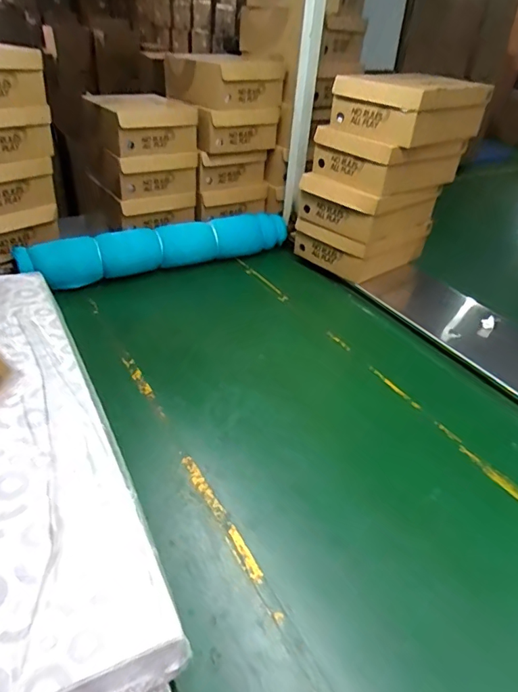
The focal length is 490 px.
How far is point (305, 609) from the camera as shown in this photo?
63.5 centimetres

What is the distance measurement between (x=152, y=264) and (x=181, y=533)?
81.4 centimetres

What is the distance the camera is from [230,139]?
1.480 meters

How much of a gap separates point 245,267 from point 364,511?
2.750 ft

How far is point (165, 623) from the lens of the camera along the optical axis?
0.515 meters

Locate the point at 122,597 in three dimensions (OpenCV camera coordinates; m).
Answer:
(-0.147, 0.272, 0.531)

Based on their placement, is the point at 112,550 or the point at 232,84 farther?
the point at 232,84

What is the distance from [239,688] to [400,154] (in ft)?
3.548

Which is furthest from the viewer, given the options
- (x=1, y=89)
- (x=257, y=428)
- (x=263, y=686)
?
(x=1, y=89)

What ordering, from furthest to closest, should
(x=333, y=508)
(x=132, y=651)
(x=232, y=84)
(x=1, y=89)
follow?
(x=232, y=84) > (x=1, y=89) > (x=333, y=508) > (x=132, y=651)

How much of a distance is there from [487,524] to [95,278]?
1.048 meters

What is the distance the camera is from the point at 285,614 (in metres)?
0.630

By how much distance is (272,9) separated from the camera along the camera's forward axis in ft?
4.847

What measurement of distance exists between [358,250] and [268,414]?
22.52 inches

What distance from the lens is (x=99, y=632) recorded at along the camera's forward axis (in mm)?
499

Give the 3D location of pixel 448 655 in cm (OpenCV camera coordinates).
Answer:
(23.5, 38.3, 60.9)

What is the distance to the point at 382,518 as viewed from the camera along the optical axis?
2.460ft

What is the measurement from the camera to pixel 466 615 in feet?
2.148

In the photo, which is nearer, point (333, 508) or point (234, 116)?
point (333, 508)

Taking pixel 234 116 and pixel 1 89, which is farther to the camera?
pixel 234 116

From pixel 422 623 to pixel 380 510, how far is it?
0.537 ft

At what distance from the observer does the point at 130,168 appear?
1375 mm

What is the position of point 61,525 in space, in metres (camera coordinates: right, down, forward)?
(-0.240, 0.217, 0.596)
